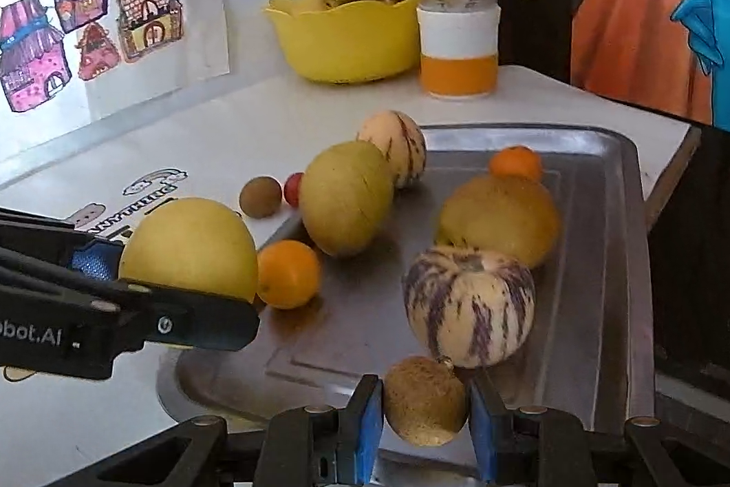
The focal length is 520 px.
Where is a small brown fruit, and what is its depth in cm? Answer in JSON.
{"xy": [425, 400], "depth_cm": 13.6}
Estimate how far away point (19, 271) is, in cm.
10.1
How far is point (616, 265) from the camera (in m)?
0.242
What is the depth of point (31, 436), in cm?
17.8
